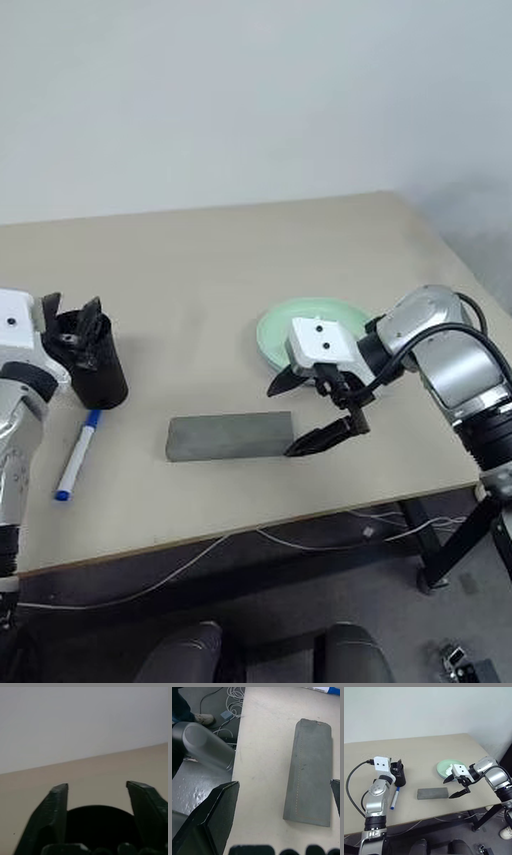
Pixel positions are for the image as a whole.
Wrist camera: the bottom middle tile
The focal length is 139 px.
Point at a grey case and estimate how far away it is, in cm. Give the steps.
Position in the image: (311, 772)
Opposite edges: (289, 769), (332, 775)
Apparent span = √((332 - 289)² + (775 - 769)²) = 43 px
True span ≈ 6.1 cm
Distance from the camera = focal length · true span / apparent span = 139 · 6.1 / 43 = 19.7 cm
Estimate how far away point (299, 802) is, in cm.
17.6
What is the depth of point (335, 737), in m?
0.245
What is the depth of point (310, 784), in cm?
18.6
